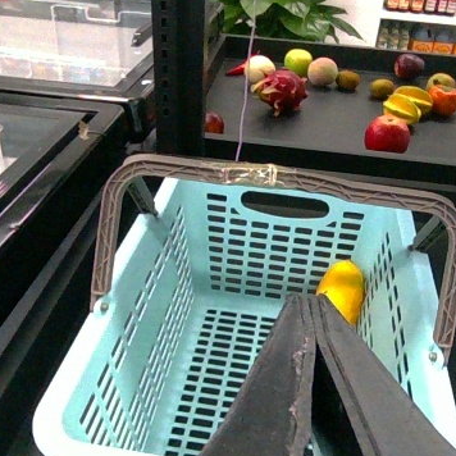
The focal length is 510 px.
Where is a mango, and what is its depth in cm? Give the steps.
Pixel: (342, 288)
Endpoints: (327, 271), (363, 303)
Size in pixels = √((363 - 327)² + (303 - 271)²) = 48 px
Actual size ≈ 5.9 cm
Depth = focal length × actual size / size in pixels = 510 × 5.9 / 48 = 62.7 cm
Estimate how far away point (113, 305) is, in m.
0.42
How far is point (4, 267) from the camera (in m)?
0.55
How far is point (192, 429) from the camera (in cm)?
54.1
